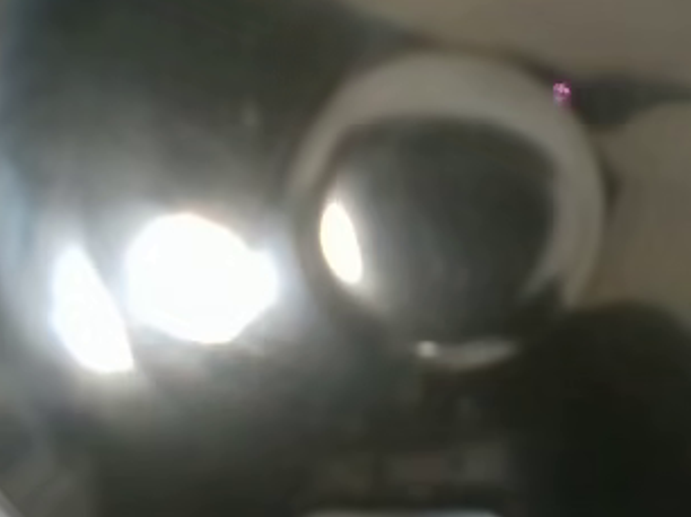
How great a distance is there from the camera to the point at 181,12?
16.1cm

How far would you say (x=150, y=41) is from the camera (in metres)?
0.160

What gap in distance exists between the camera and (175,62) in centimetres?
16.0

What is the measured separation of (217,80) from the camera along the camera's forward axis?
160 millimetres

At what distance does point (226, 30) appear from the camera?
0.527ft

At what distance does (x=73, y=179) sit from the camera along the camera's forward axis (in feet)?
0.517

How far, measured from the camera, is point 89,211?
0.157 m

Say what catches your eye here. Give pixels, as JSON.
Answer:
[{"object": "lid knob", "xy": [443, 222]}]
